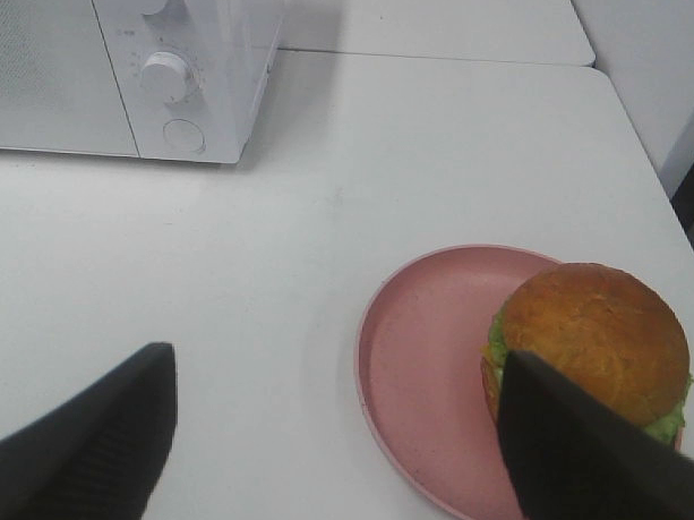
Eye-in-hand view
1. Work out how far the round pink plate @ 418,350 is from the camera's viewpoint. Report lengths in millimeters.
Somewhere near 409 millimeters.
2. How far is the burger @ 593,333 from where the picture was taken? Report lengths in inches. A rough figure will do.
The burger @ 593,333 sits about 12 inches away.
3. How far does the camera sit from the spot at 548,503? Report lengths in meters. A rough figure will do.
The camera is 0.10 meters from the spot at 548,503.
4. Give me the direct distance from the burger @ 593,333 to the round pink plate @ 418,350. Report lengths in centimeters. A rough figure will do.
Just about 13 centimeters.
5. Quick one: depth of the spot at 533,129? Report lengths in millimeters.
589 millimeters from the camera.
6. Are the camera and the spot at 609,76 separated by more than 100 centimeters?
No
